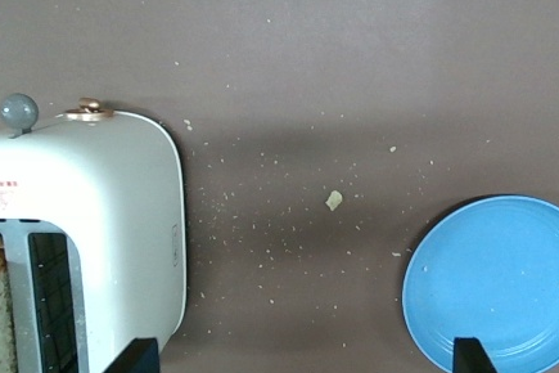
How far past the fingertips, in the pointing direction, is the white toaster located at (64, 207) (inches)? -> That'd be 6.0 inches.
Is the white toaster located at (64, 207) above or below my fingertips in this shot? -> In the shot, the white toaster located at (64, 207) is above the fingertips.
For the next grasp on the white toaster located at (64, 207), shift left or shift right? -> Looks like left.
